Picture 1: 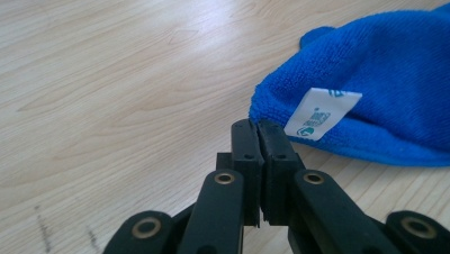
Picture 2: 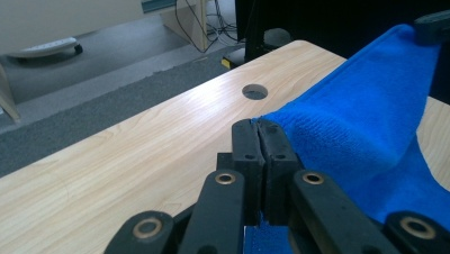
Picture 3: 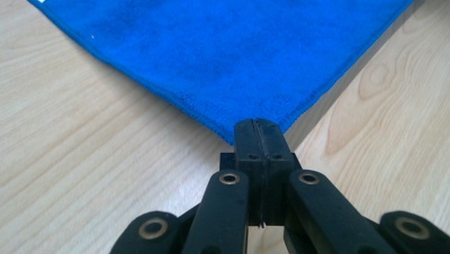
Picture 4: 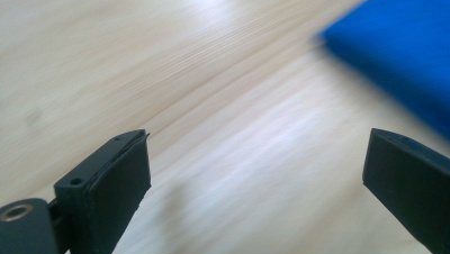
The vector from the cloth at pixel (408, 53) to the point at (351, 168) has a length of 10 cm.
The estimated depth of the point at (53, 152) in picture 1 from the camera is 16 cm.
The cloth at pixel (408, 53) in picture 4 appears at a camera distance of 16 cm.
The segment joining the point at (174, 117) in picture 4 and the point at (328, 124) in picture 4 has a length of 9 cm.
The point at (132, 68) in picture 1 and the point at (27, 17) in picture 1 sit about 13 cm from each other.
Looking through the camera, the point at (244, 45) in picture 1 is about 22 cm away.
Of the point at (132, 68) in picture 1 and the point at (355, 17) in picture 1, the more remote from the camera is the point at (355, 17) in picture 1.
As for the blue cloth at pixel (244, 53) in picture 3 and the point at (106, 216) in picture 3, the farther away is the blue cloth at pixel (244, 53) in picture 3.
